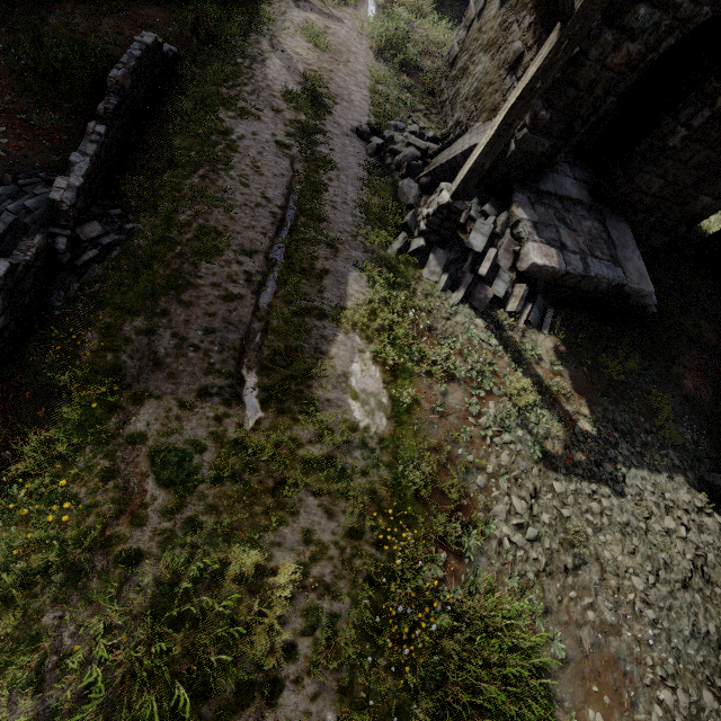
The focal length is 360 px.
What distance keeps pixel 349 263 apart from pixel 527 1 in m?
6.88

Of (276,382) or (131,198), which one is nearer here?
(276,382)

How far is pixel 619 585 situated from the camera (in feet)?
18.0

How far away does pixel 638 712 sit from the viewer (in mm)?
4695

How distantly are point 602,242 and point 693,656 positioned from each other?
775 cm

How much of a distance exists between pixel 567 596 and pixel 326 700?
3.61 metres

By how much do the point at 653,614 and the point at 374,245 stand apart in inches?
297

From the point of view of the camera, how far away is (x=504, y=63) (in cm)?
812

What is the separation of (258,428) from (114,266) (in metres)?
2.92

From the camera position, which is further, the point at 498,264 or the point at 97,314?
the point at 498,264

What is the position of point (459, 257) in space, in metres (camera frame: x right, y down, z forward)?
(2.07, -2.16, 7.57)

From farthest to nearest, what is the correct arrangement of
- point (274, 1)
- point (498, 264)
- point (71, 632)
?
1. point (274, 1)
2. point (498, 264)
3. point (71, 632)

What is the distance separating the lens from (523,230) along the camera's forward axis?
7.62 metres

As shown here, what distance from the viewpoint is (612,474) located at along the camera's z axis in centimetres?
653

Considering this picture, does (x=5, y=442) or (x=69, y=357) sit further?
(x=69, y=357)

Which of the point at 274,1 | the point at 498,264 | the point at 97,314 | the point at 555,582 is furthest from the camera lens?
the point at 274,1

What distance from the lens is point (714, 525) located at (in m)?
6.81

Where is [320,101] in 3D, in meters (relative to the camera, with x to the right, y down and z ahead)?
(-0.95, -6.12, 8.53)

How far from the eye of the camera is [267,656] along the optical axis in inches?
145

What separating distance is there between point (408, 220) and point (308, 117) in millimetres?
3583

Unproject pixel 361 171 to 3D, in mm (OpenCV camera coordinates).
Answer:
(13, -4188, 8000)

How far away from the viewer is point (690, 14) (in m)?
5.49

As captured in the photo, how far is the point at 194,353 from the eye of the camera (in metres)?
4.90
